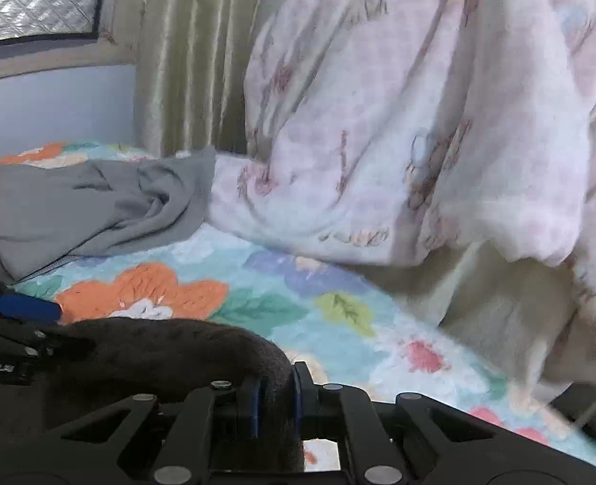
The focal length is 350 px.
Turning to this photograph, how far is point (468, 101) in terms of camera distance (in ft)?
1.112

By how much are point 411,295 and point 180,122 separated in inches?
30.66

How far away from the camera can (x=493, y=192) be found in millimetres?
276

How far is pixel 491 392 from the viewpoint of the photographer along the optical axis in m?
0.294

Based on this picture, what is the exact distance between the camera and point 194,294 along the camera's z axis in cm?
33.5

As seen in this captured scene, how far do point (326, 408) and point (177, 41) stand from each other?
0.991m

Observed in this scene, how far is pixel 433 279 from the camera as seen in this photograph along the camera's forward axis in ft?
1.820

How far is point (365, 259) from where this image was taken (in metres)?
0.428

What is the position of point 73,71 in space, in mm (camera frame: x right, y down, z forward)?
(-645, -535, 821)

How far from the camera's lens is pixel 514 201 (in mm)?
264

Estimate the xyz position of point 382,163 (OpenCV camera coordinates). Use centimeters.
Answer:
(9.6, -9.1, 39.4)

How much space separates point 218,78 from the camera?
974 mm

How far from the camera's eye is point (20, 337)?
0.435 feet

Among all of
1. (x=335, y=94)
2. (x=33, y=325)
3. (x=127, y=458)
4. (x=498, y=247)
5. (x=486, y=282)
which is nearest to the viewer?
(x=127, y=458)

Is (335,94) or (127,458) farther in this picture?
(335,94)

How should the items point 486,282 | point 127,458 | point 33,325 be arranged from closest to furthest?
point 127,458
point 33,325
point 486,282

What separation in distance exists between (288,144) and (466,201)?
22.9cm

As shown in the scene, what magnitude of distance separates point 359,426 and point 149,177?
1.495 ft

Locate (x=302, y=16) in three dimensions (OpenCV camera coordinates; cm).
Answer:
(1.4, -43.0, 58.0)

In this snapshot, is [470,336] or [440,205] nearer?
[440,205]

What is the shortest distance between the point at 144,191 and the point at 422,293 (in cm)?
44.8

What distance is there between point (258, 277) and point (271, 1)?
39.99 inches

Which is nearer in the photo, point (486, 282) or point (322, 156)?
point (322, 156)
